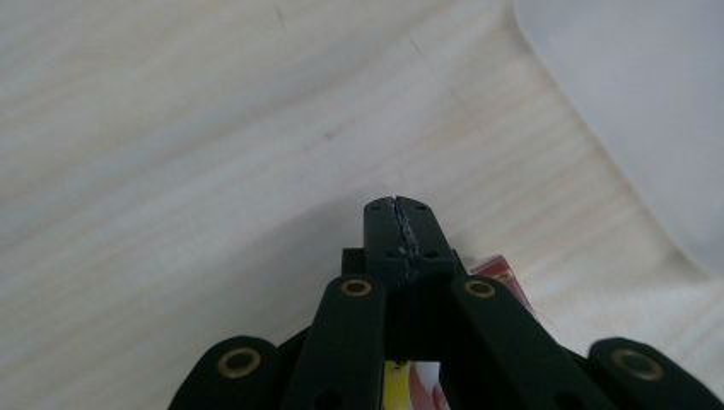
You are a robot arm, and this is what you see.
Roughly how far is the surface at 227,212 from the surface at 383,296 in the actual scene, in cm? Roughly is fine. Answer in JSON.
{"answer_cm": 8}
distance from the surface at 658,347 to the surface at 347,181, in cm? Roughly is fine. Answer in JSON.
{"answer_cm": 12}
depth of the surface at 347,181
Give it in cm. Roughly is fine. Answer in JSON.
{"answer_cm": 13}
